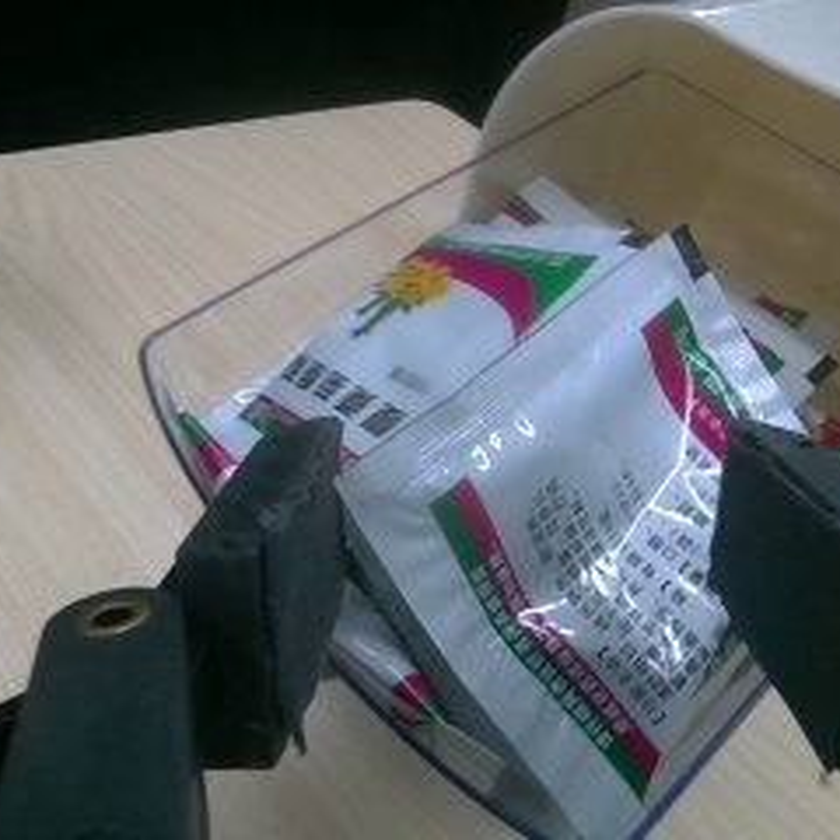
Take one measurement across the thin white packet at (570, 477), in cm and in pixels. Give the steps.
Physical span ≈ 5.9 cm
Edges: (489, 369), (709, 663)
Span in pixels = √((709 − 489)² + (663 − 369)²) = 367 px
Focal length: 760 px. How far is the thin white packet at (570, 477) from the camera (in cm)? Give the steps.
Depth = focal length × physical span ÷ span in pixels = 760 × 5.9 ÷ 367 = 12.2 cm
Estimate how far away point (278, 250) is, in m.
0.418
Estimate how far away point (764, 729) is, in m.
0.278
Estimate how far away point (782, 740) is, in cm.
27.7
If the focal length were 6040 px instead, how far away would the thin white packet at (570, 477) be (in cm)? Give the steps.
Depth = focal length × physical span ÷ span in pixels = 6040 × 5.9 ÷ 367 = 97.1 cm
